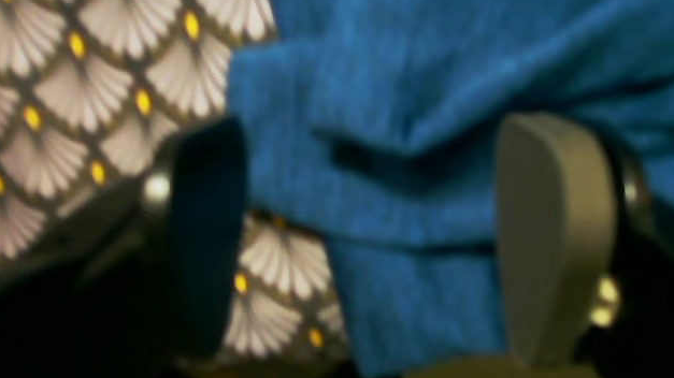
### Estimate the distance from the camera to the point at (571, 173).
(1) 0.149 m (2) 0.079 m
2

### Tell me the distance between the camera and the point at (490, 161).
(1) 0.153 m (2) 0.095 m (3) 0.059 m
1

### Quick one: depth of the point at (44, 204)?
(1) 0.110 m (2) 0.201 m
2

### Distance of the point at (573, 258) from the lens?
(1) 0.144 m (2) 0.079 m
2

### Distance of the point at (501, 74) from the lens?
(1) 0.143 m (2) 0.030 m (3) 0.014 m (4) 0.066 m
1

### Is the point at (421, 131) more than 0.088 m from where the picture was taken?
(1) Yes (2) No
1

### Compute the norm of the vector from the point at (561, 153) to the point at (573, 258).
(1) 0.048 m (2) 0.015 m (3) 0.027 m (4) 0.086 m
2

